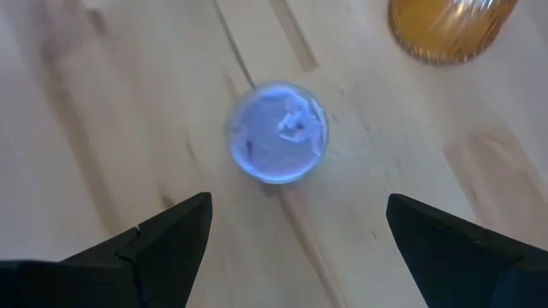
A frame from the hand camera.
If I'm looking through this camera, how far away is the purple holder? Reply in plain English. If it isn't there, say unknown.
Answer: The purple holder appears at a camera distance of 150mm.
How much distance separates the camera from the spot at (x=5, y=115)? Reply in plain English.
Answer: The spot at (x=5, y=115) appears at a camera distance of 205mm.
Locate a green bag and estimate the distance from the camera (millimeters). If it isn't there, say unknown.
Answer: unknown
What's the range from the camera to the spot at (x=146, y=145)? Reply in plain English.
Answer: The spot at (x=146, y=145) appears at a camera distance of 192mm.
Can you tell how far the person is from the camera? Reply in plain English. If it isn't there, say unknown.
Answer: unknown
